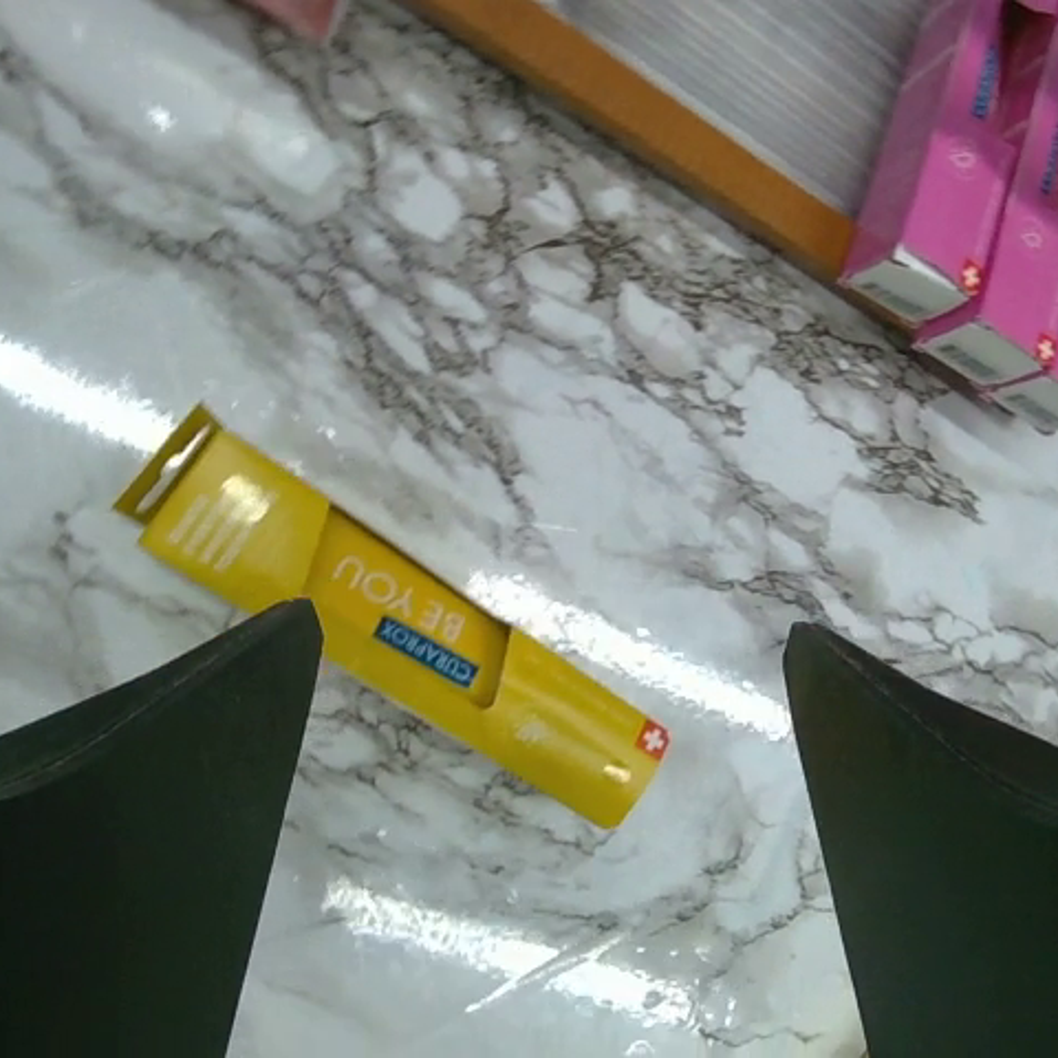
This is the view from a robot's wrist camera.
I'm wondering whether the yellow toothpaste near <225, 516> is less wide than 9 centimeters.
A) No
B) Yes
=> B
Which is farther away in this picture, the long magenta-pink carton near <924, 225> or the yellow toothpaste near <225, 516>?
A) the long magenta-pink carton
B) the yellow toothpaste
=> A
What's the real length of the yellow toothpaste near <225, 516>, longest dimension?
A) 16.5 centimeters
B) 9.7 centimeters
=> A
